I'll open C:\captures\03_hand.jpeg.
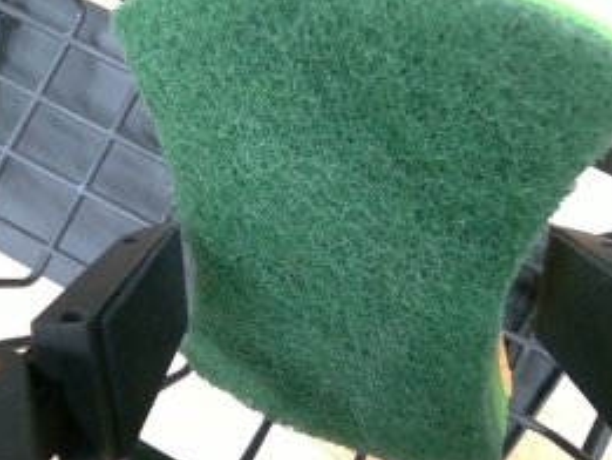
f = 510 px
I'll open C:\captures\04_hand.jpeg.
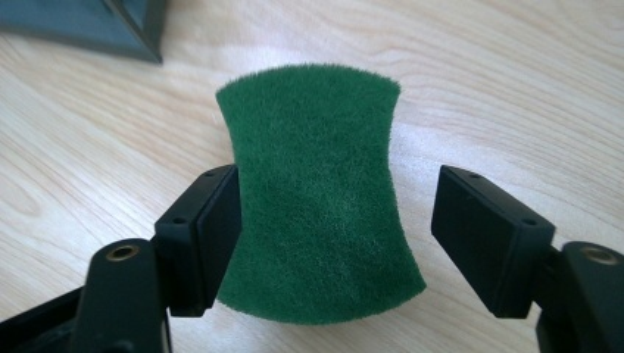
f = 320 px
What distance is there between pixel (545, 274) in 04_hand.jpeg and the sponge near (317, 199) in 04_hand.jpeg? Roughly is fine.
3 inches

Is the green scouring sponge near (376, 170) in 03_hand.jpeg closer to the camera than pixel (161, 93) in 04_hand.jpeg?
yes

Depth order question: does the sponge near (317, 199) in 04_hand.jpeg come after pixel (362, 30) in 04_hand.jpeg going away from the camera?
no

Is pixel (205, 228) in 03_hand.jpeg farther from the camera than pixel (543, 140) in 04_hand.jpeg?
no

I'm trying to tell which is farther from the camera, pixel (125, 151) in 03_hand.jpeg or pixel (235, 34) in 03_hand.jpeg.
pixel (125, 151) in 03_hand.jpeg

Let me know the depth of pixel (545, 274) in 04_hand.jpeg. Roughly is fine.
3 inches

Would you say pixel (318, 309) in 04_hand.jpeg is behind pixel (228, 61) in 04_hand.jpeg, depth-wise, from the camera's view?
no

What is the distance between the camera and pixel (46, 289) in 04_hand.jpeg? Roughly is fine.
6 inches

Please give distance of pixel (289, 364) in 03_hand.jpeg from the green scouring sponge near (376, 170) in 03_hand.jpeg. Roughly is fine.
2 inches

